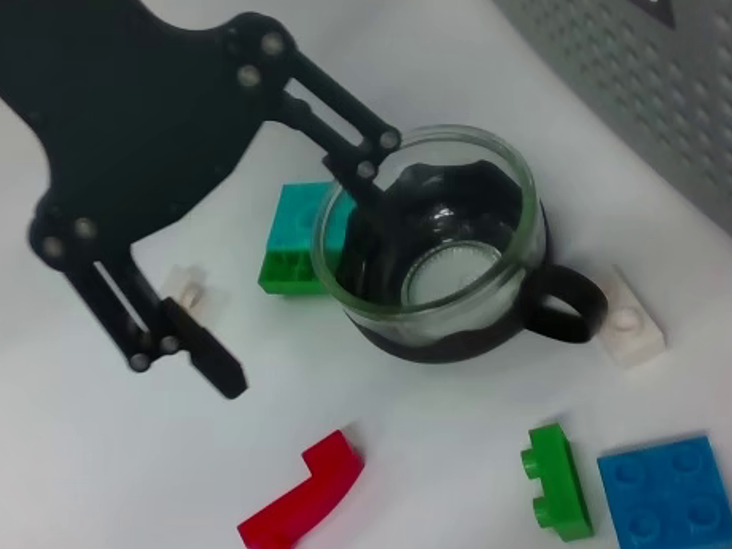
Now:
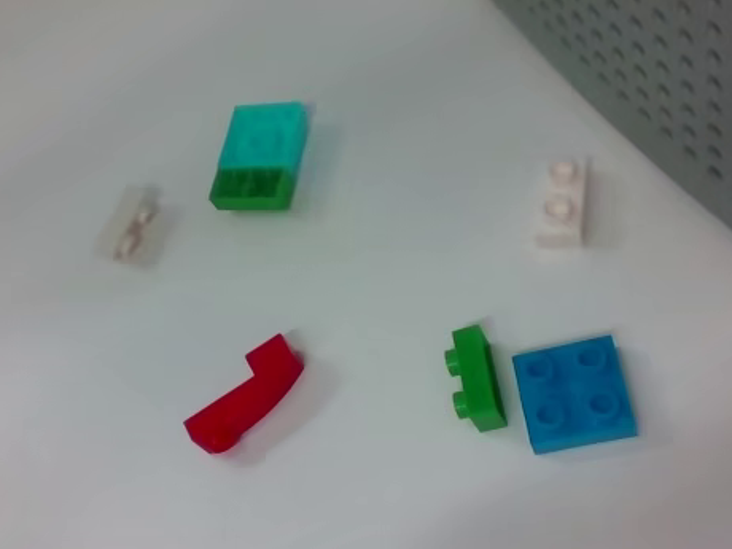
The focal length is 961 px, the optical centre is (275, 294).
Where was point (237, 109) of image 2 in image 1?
[286, 187]
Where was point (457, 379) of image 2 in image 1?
[536, 482]
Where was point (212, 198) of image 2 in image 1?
[261, 281]
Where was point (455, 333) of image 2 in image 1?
[533, 432]
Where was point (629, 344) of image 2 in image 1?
[727, 443]
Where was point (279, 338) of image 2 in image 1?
[337, 434]
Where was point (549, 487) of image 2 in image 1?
out of view
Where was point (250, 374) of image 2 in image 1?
[307, 475]
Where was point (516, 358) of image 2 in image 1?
[602, 460]
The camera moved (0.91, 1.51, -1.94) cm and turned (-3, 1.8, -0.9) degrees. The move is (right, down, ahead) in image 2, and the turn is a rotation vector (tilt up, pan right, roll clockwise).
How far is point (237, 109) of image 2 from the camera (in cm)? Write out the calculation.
In image 1: (286, 187)
Lens distortion: small
With the camera's turn undone = (286, 187) rotated by (3, -1.8, 0.9) degrees = (258, 136)
Disparity in y = 136 - 109 = 27 px
Pixels from centre = 136 - 294 = -158 px
Depth = (focal length * move down - pixels from centre * move ahead) / disparity = (961 * 1.51 - (-158) * (-1.94)) / 27 = (1451.11 - 306.52) / 27 = 1144.59 / 27 = 42.4 cm
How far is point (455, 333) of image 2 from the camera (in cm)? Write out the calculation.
In image 1: (533, 432)
Lens distortion: small
With the camera's turn undone = (533, 432) rotated by (3, -1.8, 0.9) degrees = (498, 384)
Disparity in y = 384 - 333 = 51 px
Pixels from centre = 384 - 294 = 90 px
Depth = (focal length * move down - pixels from centre * move ahead) / disparity = (961 * 1.51 - 90 * (-1.94)) / 51 = (1451.11 - (-174.6)) / 51 = 1625.71 / 51 = 31.9 cm
